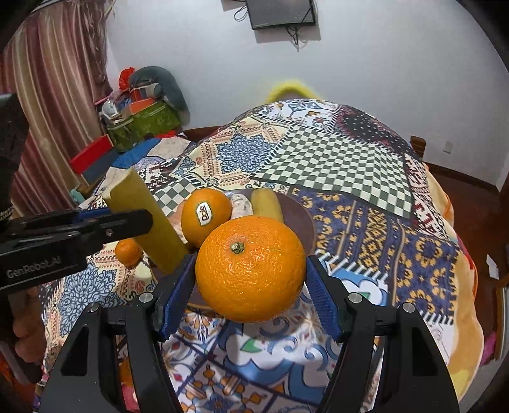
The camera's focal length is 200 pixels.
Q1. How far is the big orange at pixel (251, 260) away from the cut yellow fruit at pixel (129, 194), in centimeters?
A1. I get 10.0 centimetres.

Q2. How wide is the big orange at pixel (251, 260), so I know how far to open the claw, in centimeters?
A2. Around 5.9 centimetres, I'd say.

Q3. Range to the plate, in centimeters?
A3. About 22.4 centimetres.

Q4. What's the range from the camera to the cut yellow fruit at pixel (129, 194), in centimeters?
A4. Looks like 12.4 centimetres.

